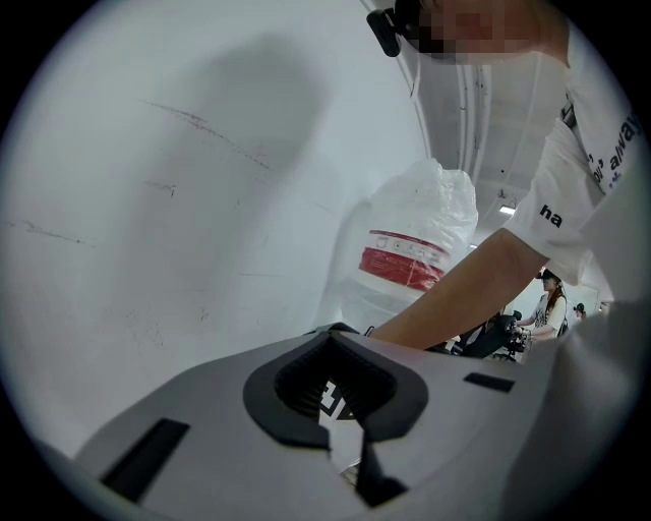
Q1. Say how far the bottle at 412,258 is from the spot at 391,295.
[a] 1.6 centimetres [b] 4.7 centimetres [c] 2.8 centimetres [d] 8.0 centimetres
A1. d

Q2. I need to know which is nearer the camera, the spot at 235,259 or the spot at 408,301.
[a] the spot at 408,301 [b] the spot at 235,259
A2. b

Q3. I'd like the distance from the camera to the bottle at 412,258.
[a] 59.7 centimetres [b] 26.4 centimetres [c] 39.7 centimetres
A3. b

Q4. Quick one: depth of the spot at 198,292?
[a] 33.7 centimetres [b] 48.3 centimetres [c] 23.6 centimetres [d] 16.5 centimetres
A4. d

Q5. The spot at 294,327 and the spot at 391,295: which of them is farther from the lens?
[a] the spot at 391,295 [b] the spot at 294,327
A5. b

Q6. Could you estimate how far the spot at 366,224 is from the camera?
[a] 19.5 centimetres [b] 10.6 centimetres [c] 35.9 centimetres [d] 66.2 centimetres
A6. c

